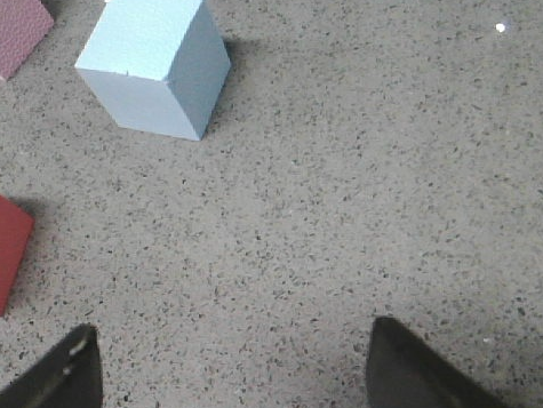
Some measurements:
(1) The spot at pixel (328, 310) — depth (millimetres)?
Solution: That's 286 mm.
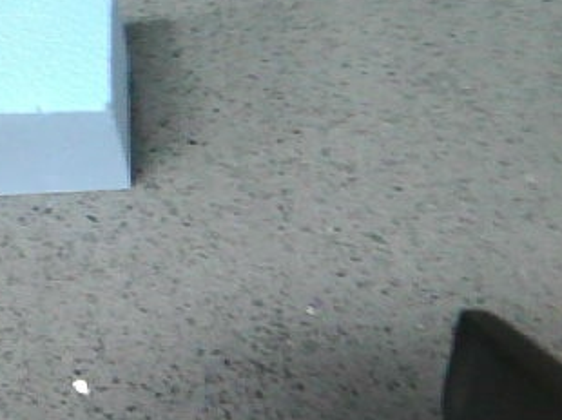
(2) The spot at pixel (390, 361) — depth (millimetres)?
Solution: That's 315 mm.
